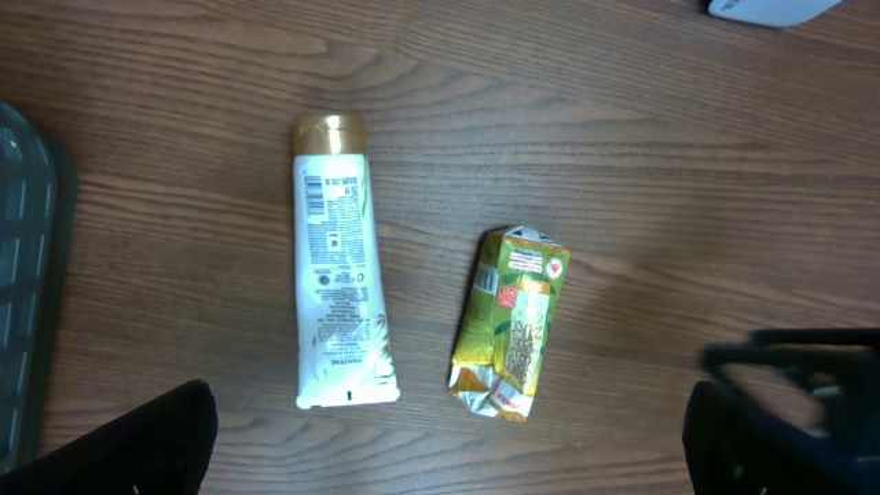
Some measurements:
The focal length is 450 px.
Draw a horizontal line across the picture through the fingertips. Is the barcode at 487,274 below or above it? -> above
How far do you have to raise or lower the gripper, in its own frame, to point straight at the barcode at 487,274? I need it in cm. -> down 8.7
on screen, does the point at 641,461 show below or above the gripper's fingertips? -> below
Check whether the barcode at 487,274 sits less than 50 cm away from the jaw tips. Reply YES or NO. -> YES
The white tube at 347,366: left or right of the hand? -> left
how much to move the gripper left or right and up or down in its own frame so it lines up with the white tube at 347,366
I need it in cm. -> left 6.8, then down 14.7
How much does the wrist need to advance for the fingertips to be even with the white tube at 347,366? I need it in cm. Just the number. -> 18.3
